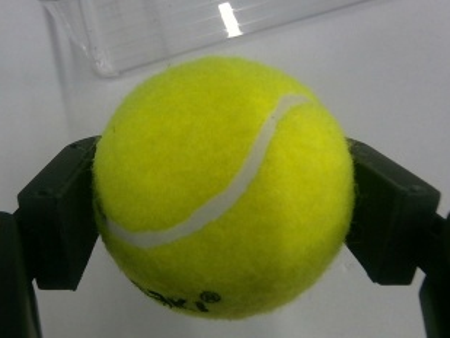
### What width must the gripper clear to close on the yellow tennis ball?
6 cm

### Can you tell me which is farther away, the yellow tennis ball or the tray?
the tray

